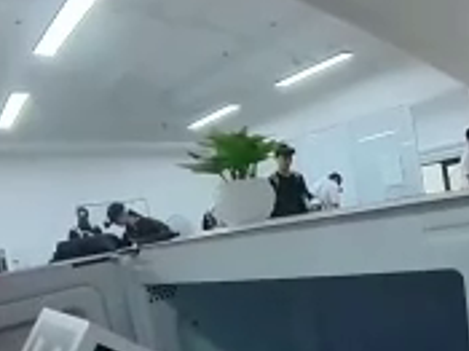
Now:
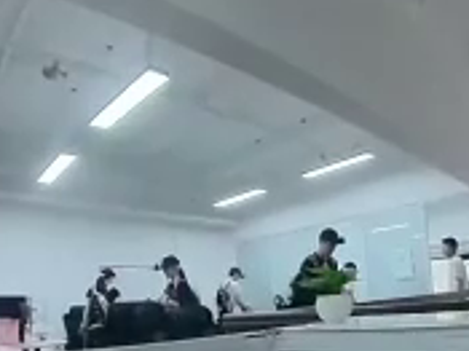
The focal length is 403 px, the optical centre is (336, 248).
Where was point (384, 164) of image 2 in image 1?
[364, 64]
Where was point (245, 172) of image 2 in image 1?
[215, 89]
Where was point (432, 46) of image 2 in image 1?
out of view
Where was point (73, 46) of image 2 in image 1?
out of view
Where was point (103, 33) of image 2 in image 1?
out of view
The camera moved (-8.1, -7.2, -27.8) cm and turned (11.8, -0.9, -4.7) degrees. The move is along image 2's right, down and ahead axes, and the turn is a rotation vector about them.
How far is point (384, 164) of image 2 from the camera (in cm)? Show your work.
Match in image 1: (364, 64)
Lens distortion: too large to triangulate
Depth by eye ≈ 537.0 cm
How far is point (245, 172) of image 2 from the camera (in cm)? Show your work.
Match in image 1: (215, 89)
Lens distortion: too large to triangulate
Depth by eye ≈ 568.7 cm
